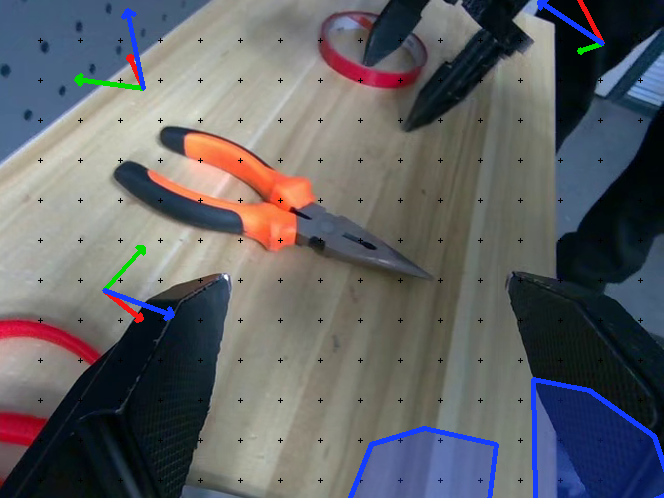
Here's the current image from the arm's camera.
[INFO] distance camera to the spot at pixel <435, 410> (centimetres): 17
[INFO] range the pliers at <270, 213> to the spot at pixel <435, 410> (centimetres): 12
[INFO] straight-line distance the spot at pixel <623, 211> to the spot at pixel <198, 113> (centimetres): 85
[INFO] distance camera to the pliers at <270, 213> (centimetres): 20
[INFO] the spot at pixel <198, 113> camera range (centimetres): 25
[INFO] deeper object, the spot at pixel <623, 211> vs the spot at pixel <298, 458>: spot at pixel <623, 211>
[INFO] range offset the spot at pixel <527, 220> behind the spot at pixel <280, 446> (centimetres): 9
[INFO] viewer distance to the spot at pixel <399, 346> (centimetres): 19
